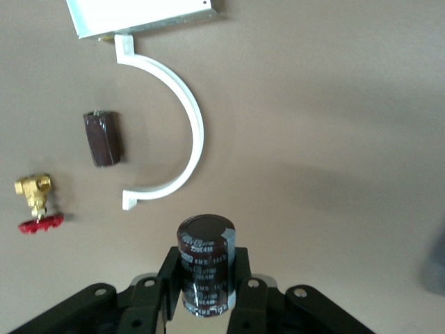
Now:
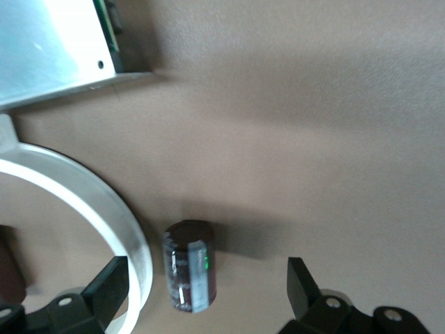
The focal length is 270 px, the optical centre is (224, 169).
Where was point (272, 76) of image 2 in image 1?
[283, 18]
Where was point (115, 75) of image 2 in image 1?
[208, 9]
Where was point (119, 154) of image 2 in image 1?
[193, 63]
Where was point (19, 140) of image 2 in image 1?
[134, 53]
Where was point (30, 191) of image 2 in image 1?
[134, 87]
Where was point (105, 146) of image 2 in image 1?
[185, 58]
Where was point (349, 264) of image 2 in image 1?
[320, 136]
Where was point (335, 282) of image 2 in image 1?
[312, 149]
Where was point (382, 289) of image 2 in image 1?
[339, 154]
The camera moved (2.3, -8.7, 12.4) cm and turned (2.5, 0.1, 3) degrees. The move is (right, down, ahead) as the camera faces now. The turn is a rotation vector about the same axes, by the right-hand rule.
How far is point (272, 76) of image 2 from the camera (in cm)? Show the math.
In image 1: (283, 18)
Lens distortion: small
With the camera's turn undone = (283, 18) rotated by (-2.5, -0.1, -3) degrees = (274, 30)
Disparity in y = 30 - 76 = -46 px
Pixels from centre = 30 - 169 = -139 px
Depth = (focal length * move down - pixels from centre * move ahead) / disparity = (270 * (-8.7) - (-139) * 12.4) / (-46) = (-2349 - (-1723.6)) / (-46) = -625.4 / (-46) = 13.6 cm
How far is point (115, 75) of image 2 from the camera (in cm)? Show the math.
In image 1: (208, 9)
Lens distortion: small
With the camera's turn undone = (208, 9) rotated by (-2.5, -0.1, -3) degrees = (200, 26)
Disparity in x = 200 - 115 = 85 px
Pixels from centre = 200 - 224 = -24 px
Depth = (focal length * move right - pixels from centre * move ahead) / disparity = (270 * 2.3 - (-24) * 12.4) / 85 = (621 - (-297.6)) / 85 = 918.6 / 85 = 10.8 cm
